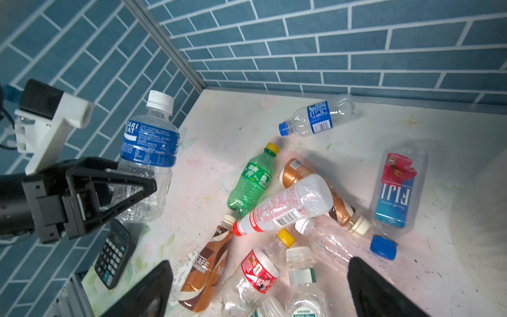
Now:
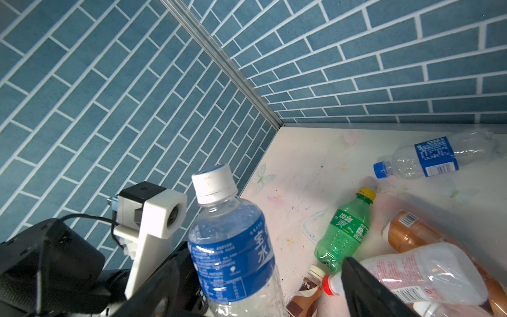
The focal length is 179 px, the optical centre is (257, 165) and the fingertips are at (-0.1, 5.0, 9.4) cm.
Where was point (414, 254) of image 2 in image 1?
[294, 185]
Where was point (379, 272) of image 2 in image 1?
[271, 205]
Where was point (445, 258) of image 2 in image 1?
[310, 183]
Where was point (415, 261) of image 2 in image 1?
[294, 190]
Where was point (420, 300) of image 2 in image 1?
[296, 219]
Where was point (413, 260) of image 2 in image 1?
[293, 189]
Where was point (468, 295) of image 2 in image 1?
[321, 206]
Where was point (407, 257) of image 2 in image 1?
[290, 189]
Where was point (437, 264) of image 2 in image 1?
[306, 189]
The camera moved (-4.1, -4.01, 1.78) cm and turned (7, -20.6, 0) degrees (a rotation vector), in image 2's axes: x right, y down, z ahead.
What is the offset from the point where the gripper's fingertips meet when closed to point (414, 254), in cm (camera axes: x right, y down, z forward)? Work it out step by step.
Match in image 1: (294, 185)
Lens distortion: small
Corrected for the turn = (294, 185) rotated by (-7, 20.6, 0) degrees = (372, 213)
Disparity in x = 372 − 414 = -42 px
Pixels from centre = 372 − 257 = 115 px
Depth = (focal length × move right − pixels from centre × move ahead) ÷ disparity = (179 × (-4.1) − 115 × 1.78) ÷ (-42) = (-733.9 − 204.7) ÷ (-42) = -938.6 ÷ (-42) = 22.3 cm
Right of the camera ≈ 19.5 cm
Down from the camera ≈ 10.3 cm
From the fingertips = (right, down, depth) − fingertips = (19.5, 10.3, 22.3) − (-0.1, 5.0, 9.4) = (19.6, 5.3, 12.9) cm
Between the fingers? no
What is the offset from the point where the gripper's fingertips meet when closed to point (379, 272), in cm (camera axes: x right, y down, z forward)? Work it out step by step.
Match in image 1: (271, 205)
Lens distortion: small, but non-square pixels can throw off triangulation
Depth by eye ≈ 24.6 cm
Right of the camera ≈ 16.7 cm
Down from the camera ≈ 13.7 cm
From the fingertips = (right, down, depth) − fingertips = (16.7, 13.7, 24.6) − (-0.1, 5.0, 9.4) = (16.8, 8.7, 15.2) cm
Between the fingers? no
